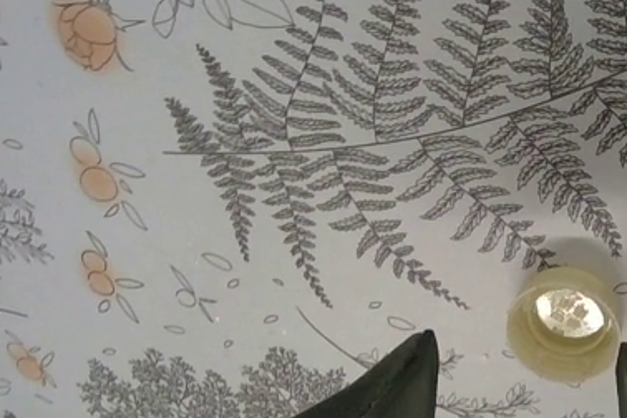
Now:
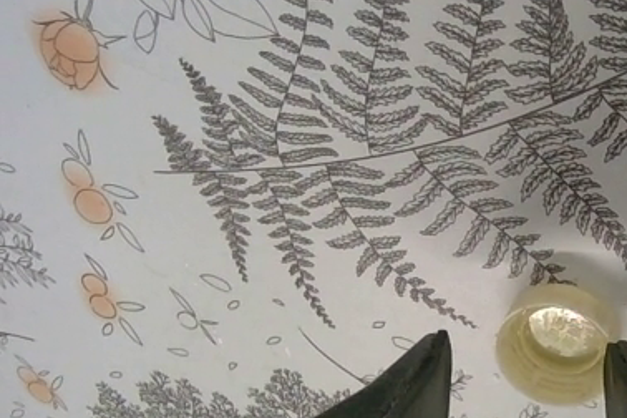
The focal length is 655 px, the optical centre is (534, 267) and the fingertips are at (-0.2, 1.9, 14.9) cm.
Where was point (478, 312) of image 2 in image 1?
[472, 294]
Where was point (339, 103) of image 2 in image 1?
[349, 92]
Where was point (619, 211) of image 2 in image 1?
[608, 201]
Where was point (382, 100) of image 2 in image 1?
[390, 90]
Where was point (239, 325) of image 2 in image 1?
[238, 304]
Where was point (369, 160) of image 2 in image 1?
[375, 146]
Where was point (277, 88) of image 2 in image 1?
[290, 76]
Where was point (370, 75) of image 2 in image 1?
[381, 66]
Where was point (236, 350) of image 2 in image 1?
[233, 328]
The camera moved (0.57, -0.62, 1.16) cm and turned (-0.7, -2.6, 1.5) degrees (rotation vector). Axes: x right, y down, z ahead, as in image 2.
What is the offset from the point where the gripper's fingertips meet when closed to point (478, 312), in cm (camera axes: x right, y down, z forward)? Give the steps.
In image 1: (472, 294)
Lens distortion: small
Corrected for the turn = (472, 294) rotated by (0.7, 2.6, -1.5) degrees = (503, 287)
Disparity in x = 503 - 478 = 25 px
Pixels from centre = 503 - 534 = -31 px
Depth = (focal length × move right - pixels from centre × move ahead) / disparity = (655 × 0.57 - (-31) × 1.16) / 25 = (373.35 - (-35.96)) / 25 = 409.31 / 25 = 16.4 cm
Right of the camera = (x - centre x) × depth / focal length = (478 - 534) × 16.4 / 655 = -1.4 cm
Down from the camera = (y - centre y) × depth / focal length = (312 - 267) × 16.4 / 655 = 1.1 cm
From the fingertips = (right, down, depth) - fingertips = (-1.4, 1.1, 16.4) - (-0.2, 1.9, 14.9) = (-1.2, -0.8, 1.5) cm
Is that point where the fingertips would close? no
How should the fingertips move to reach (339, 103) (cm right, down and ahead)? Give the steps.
In image 1: (349, 92)
Lens distortion: small
Corrected for the turn = (349, 92) rotated by (0.7, 2.6, -1.5) degrees = (376, 90)
Disparity in x = 376 - 339 = 37 px
Pixels from centre = 376 - 534 = -158 px
Depth = (focal length × move right - pixels from centre × move ahead) / disparity = (655 × 0.57 - (-158) × 1.16) / 37 = (373.35 - (-183.28)) / 37 = 556.63 / 37 = 15.0 cm
Right of the camera = (x - centre x) × depth / focal length = (339 - 534) × 15.0 / 655 = -4.5 cm
Down from the camera = (y - centre y) × depth / focal length = (103 - 267) × 15.0 / 655 = -3.8 cm
From the fingertips = (right, down, depth) - fingertips = (-4.5, -3.8, 15.0) - (-0.2, 1.9, 14.9) = (-4.3, -5.7, 0.1) cm
Is that point where the fingertips would close? no
